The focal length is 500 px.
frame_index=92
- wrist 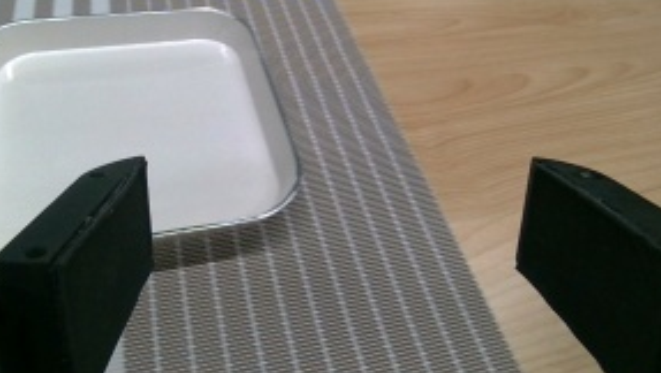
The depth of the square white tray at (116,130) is 24.6 centimetres.
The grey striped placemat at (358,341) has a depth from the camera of 20.5 centimetres.
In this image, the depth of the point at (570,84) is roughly 33.3 centimetres.
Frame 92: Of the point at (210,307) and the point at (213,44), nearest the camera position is the point at (210,307).
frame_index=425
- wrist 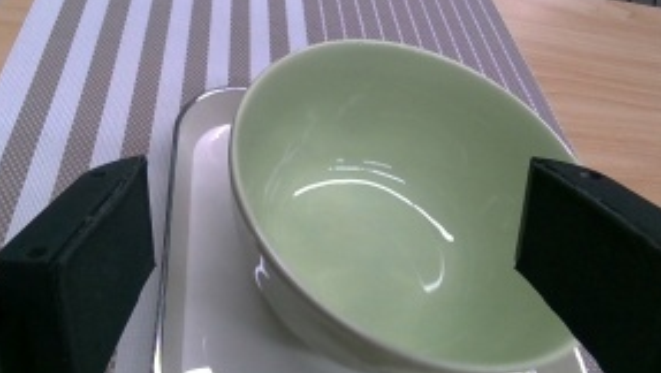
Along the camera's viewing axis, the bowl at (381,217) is 21.6 centimetres out.
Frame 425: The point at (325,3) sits 31.6 centimetres from the camera.
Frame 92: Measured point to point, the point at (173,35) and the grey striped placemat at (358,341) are 20.1 centimetres apart.
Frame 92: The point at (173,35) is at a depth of 28.7 centimetres.
